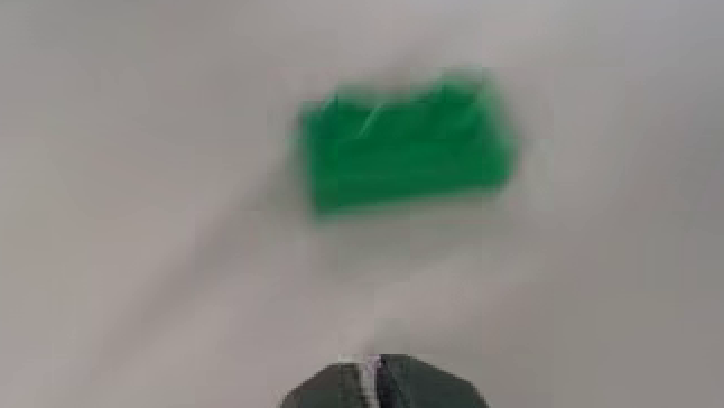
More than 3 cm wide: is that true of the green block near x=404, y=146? no
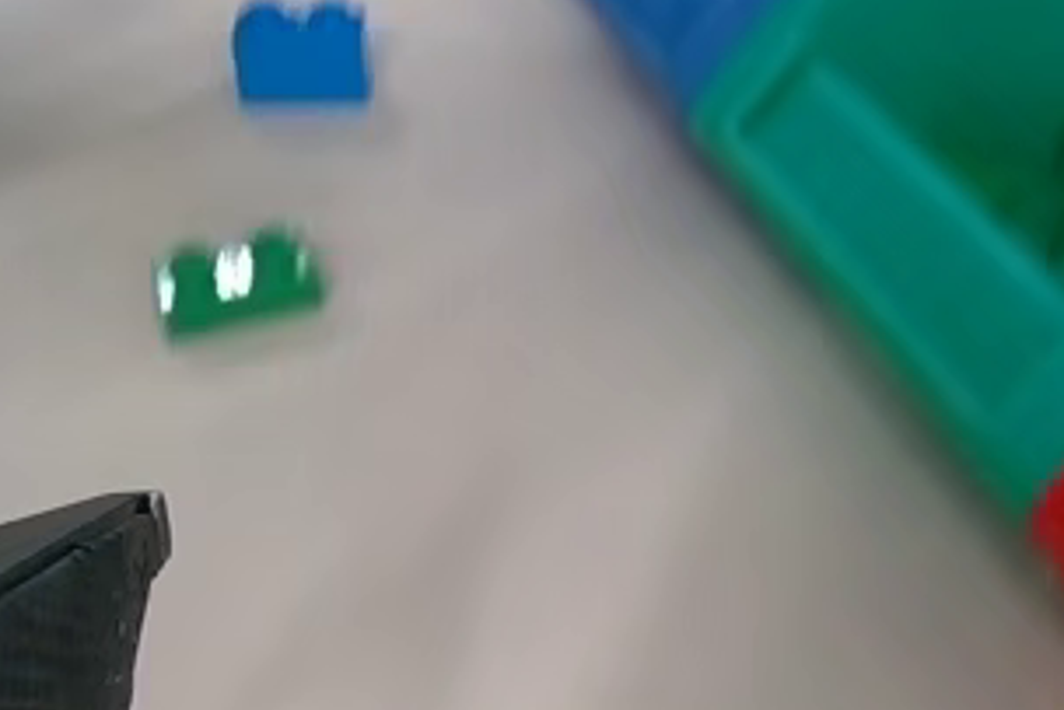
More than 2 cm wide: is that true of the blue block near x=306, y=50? yes
